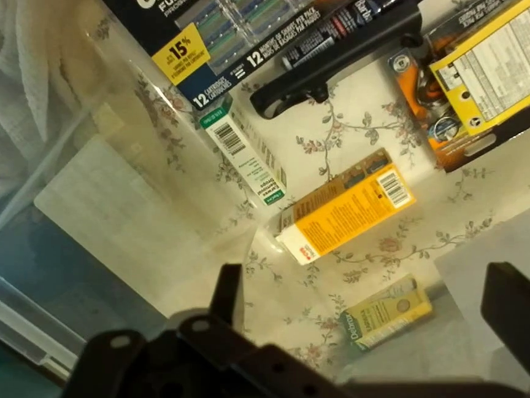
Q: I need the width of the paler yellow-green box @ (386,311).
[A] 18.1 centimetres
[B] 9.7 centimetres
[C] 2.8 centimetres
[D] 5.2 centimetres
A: [D]
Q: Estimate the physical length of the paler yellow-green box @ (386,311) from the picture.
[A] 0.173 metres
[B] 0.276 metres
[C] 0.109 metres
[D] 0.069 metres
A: [C]
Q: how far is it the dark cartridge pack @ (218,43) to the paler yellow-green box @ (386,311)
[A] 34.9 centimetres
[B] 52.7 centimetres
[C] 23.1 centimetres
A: [A]
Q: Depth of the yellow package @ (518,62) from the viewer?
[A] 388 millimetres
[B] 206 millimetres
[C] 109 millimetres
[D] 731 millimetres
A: [A]
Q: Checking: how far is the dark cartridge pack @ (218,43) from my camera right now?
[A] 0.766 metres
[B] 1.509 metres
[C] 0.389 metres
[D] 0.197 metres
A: [C]
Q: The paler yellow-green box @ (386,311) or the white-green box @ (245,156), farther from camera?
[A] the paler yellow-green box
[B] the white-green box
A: [A]
